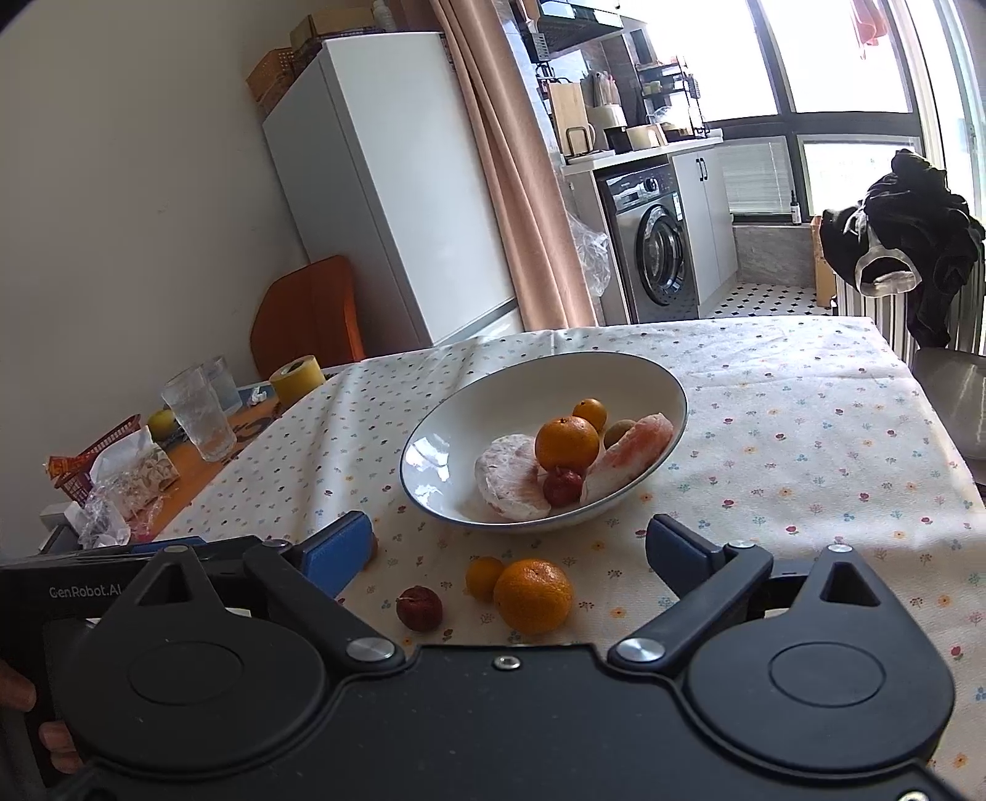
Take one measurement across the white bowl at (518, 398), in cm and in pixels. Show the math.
Physical span ≈ 19.7 cm
Edge pixels: (404, 488), (685, 400)
Apparent span = √((685 − 404)² + (488 − 400)²) = 294 px
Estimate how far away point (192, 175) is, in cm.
106.0
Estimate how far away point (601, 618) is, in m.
0.21
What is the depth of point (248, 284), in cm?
127.4
